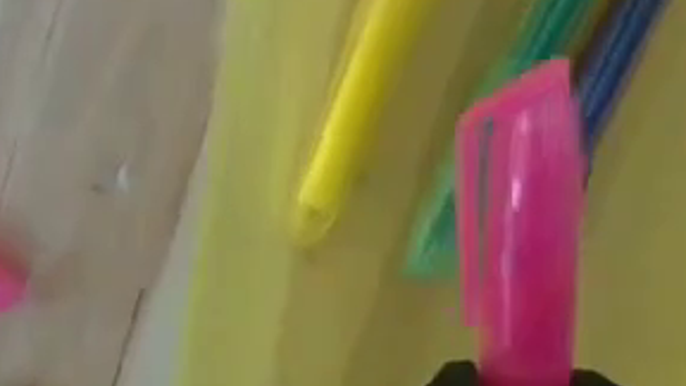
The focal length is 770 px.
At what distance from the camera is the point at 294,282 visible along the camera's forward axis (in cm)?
16.8

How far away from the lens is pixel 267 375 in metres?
0.17

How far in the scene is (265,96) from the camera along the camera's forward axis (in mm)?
162

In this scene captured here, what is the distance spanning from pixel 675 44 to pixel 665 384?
0.08 m

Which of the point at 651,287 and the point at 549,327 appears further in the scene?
the point at 651,287

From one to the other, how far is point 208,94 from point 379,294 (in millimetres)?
54

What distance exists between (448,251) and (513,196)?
0.228 feet

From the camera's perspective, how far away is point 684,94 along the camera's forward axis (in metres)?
0.16

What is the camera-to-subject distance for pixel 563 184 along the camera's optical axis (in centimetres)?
9.5

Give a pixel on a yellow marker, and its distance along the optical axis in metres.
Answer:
[384, 34], 0.154 metres

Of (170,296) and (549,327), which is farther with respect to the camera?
(170,296)

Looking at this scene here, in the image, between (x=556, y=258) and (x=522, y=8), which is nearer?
(x=556, y=258)

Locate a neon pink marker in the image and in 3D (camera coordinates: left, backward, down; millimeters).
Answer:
(522,284), at (-23, -95, 12)

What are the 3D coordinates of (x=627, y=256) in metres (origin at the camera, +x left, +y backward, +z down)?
(-0.063, -0.165, 0.014)

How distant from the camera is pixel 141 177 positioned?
166 millimetres

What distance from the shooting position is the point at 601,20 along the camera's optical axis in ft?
0.50

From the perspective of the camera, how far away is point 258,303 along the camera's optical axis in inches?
6.67

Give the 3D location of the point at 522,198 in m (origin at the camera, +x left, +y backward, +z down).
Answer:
(-0.023, -0.095, 0.001)

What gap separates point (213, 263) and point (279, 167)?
2.5 centimetres
